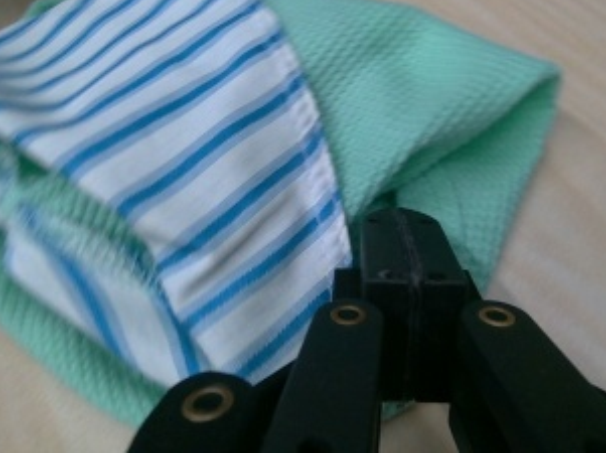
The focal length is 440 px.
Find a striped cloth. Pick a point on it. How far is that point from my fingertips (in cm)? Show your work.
Where the fingertips would meet: at (386, 236), depth ~ 11.2 cm
Striped cloth: at (137, 91), depth ~ 13.3 cm
Ahead = object depth - fingertip depth = 13.3 - 11.2 = 2.1 cm
Right of the fingertips ~ -7.4 cm
Down from the fingertips ~ -4.3 cm
Total distance = sqrt(ahead**2 + right**2 + down**2) = sqrt(2.1**2 + (-7.4)**2 + (-4.3)**2) = 8.8 cm
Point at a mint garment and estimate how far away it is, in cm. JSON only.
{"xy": [435, 101], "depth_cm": 10.6}
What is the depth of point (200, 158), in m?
0.112
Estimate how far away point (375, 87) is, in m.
0.120
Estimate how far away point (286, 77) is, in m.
0.128
